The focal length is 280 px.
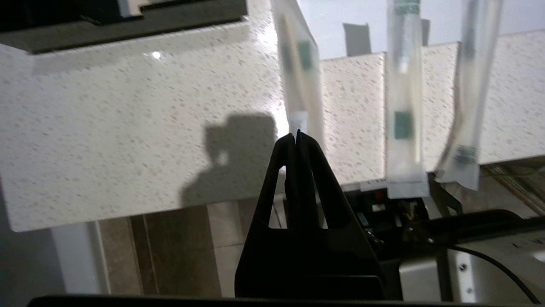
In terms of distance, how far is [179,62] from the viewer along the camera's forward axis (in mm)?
246

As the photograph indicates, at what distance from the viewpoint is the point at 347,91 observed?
0.255 meters

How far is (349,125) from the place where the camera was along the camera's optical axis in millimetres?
259

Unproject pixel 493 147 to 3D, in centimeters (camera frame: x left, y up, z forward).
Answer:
(-20.9, 0.9, 26.4)

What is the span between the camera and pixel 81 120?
25.3 cm

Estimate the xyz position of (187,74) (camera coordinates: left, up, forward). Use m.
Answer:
(0.077, 0.074, 0.248)

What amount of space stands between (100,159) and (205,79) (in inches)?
4.83

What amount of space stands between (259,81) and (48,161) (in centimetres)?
20.9

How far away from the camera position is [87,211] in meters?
0.261

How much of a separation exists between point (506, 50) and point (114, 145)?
372 mm

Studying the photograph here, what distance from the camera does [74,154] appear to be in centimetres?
25.6

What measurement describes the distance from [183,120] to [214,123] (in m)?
0.028

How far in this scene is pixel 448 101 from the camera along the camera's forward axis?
0.259 metres

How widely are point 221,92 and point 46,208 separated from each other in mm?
198

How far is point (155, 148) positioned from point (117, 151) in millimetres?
35

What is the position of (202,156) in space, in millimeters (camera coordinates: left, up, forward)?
(66, 1, 257)

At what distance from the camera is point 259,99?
9.88 inches

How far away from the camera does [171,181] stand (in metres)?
0.259
